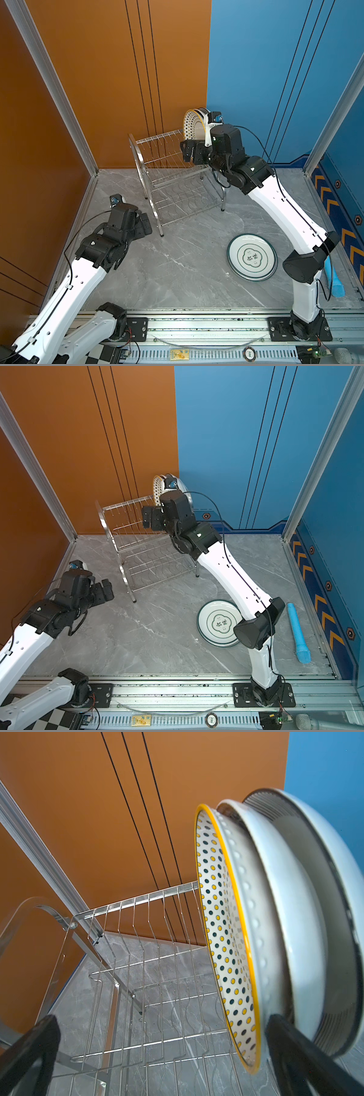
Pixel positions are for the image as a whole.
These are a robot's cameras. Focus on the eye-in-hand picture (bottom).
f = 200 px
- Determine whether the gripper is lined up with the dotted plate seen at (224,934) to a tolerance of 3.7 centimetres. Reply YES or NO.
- NO
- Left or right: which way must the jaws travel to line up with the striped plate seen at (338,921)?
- Right
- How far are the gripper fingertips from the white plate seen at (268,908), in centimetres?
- 7.2 centimetres
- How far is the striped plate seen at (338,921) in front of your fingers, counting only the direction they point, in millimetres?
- 19 millimetres
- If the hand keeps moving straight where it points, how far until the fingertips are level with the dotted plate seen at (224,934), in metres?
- 0.126 metres
